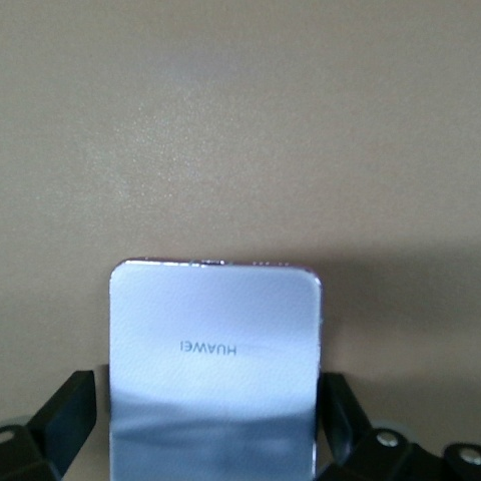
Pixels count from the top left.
[INFO] the phone from gripper fingertips: 38 millimetres
